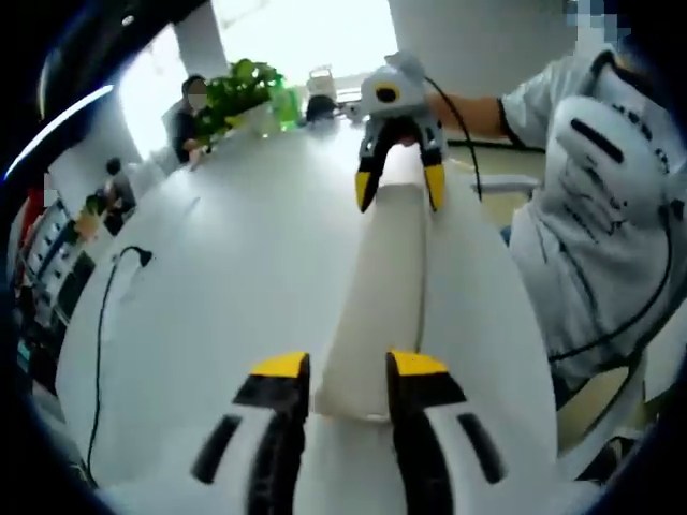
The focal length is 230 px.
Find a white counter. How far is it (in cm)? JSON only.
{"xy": [204, 311], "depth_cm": 21.4}
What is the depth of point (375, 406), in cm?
11.6
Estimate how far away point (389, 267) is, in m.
0.19
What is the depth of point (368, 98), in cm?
21.7
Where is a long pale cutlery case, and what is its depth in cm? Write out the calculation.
Pixel: (378, 306)
Endpoints: (348, 293), (423, 315)
Size in the image = √((423 - 348)² + (315 - 293)²) = 78 px
Physical size ≈ 6.1 cm
Distance = focal length × physical size / size in the image = 230 × 6.1 / 78 = 18.0 cm
